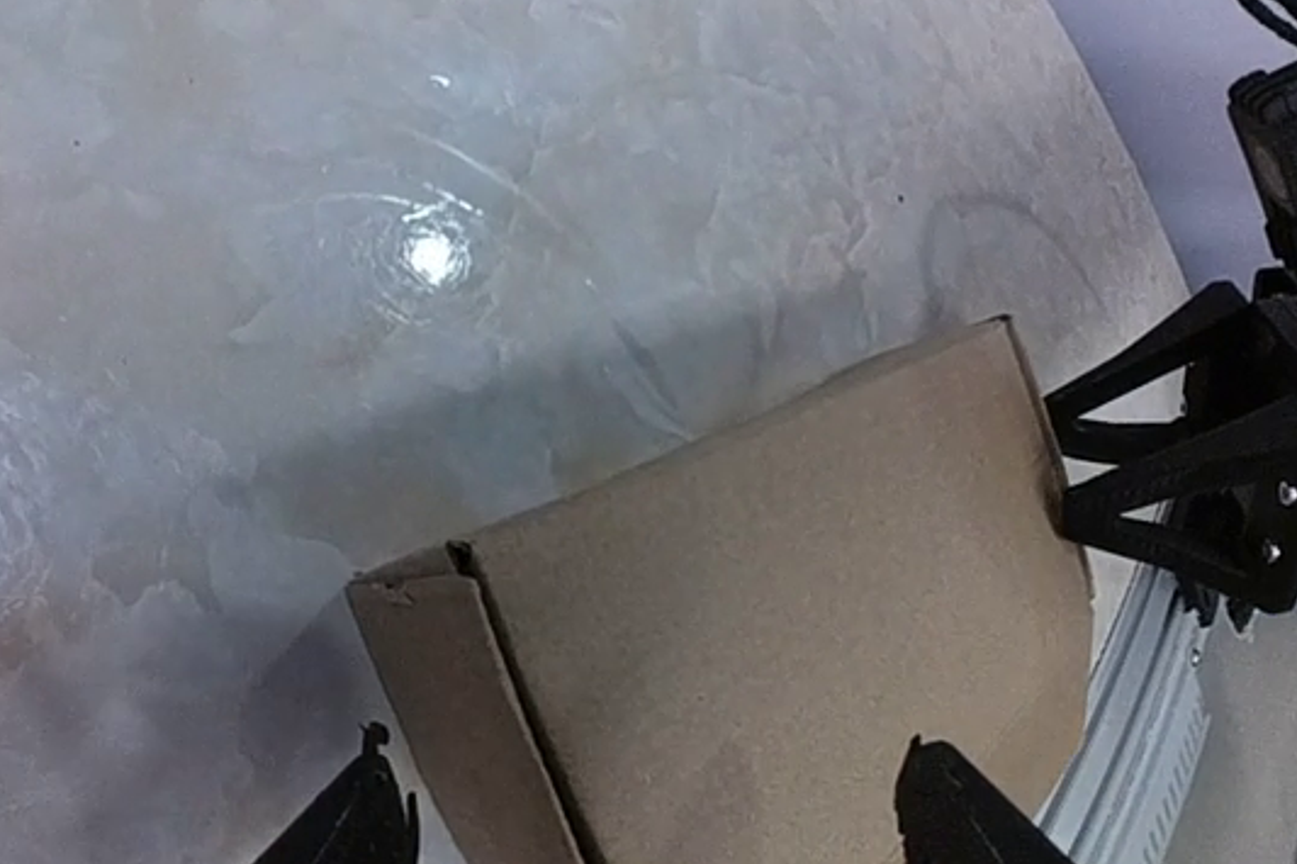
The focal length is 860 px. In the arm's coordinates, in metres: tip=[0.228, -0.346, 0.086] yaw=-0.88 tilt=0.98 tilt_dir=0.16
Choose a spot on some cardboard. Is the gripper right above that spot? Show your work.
Cardboard: pixel (665, 682)
Where the gripper would land: (539, 770)
Error right in the image: about 0.021 m
Error up in the image: about 0.013 m
Image right, in the arm's axes = (cos(yaw), sin(yaw)) = (cos(-0.88), sin(-0.88)) = (0.637, -0.771)
Image up, in the arm's axes = (-sin(yaw), cos(yaw)) = (0.771, 0.637)
Move = error right * image right + error up * image up = 0.021 * (0.637, -0.771) + 0.013 * (0.771, 0.637) = (0.023, -0.008) m
Goal = tip + move = (0.228, -0.346) + (0.023, -0.008) = (0.251, -0.354) m
Length of the move = sqrt(0.023^2 + (-0.008)^2) = 0.024 m
Lined up (within 0.02 m)? 0.024 >= 0.02, so no
